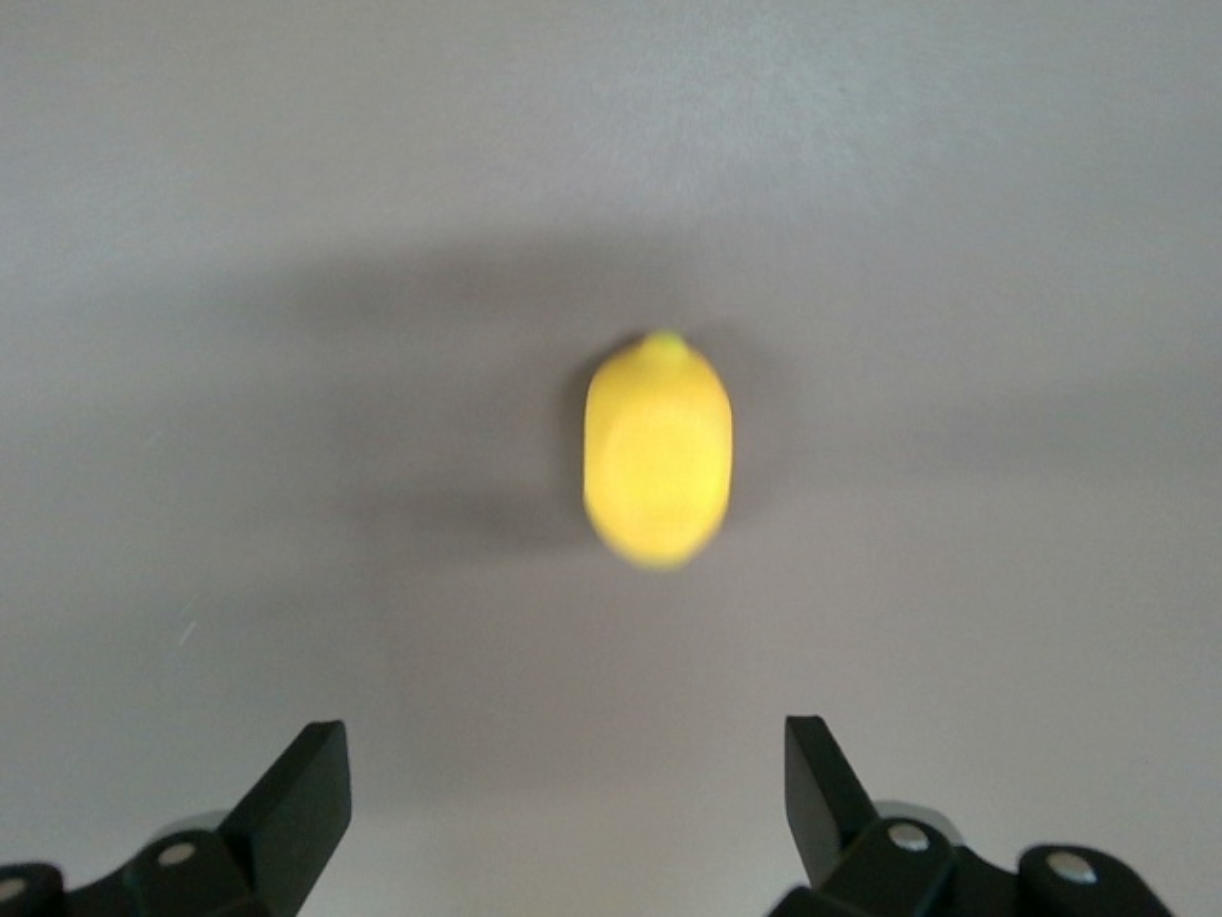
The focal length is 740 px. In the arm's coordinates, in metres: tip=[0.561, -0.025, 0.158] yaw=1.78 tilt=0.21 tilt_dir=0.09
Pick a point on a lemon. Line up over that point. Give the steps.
Lemon: at (659, 425)
Spot straight below the gripper: (592, 509)
Gap right in the picture ≈ 0.025 m
Gap up in the picture ≈ 0.037 m
Picture right, in the arm's axes = (cos(yaw), sin(yaw)) = (cos(1.78), sin(1.78)) = (-0.208, 0.978)
Picture up, in the arm's axes = (-sin(yaw), cos(yaw)) = (-0.978, -0.208)
Move = gap right × picture right + gap up × picture up = 0.025 × (-0.208, 0.978) + 0.037 × (-0.978, -0.208) = (-0.041, 0.017) m
Goal = tip + move = (0.561, -0.025) + (-0.041, 0.017) = (0.520, -0.008) m
Length of the move = √((-0.041)² + 0.017²) = 0.044 m
Lined up before moving (within 0.02 m)? 0.044 ≥ 0.02, so no
